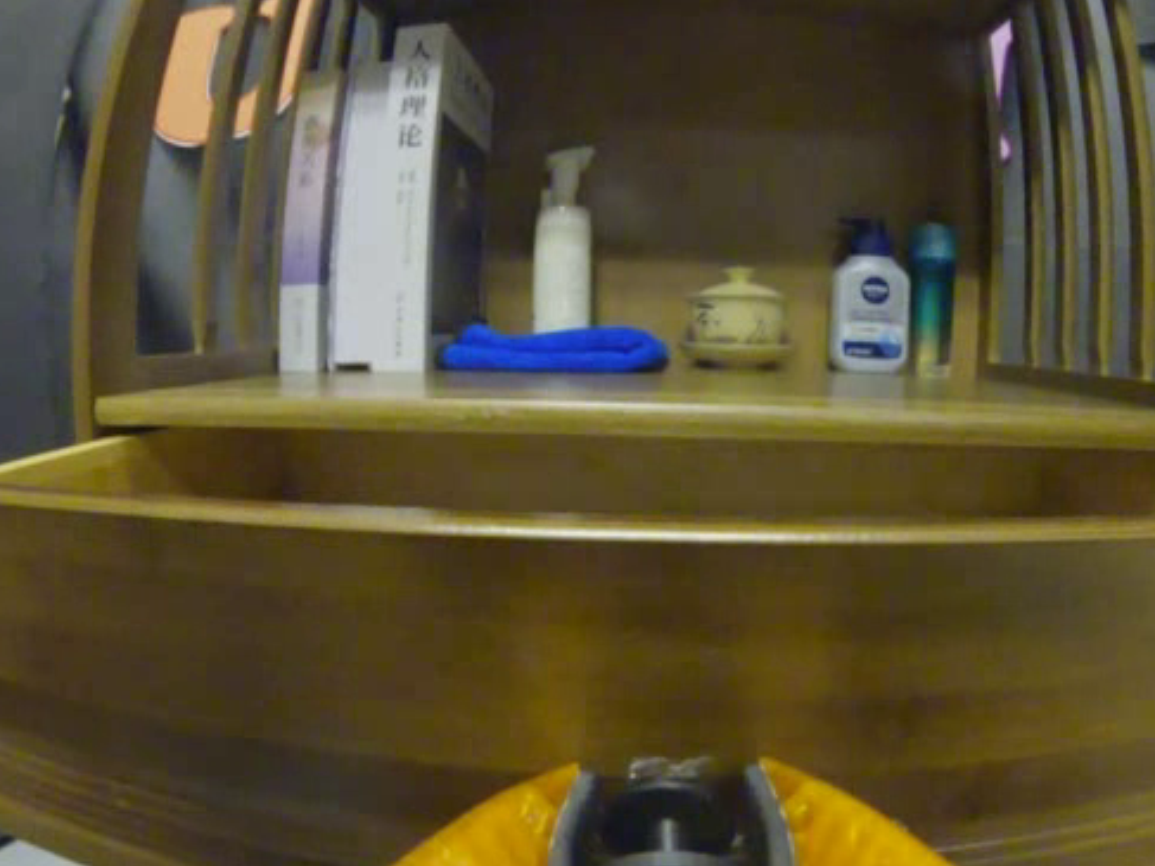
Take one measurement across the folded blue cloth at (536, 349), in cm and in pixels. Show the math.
True size ≈ 14.6 cm
Edges: (439, 349), (667, 349)
Size in the image = 667 − 439 = 228 px
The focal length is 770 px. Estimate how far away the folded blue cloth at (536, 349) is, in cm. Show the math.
Depth = focal length × true size / size in the image = 770 × 14.6 / 228 = 49.3 cm
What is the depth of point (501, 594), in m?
0.133
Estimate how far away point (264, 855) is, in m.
0.141
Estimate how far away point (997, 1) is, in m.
0.478
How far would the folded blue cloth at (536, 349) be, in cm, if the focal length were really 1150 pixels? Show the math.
Depth = focal length × true size / size in the image = 1150 × 14.6 / 228 = 73.6 cm
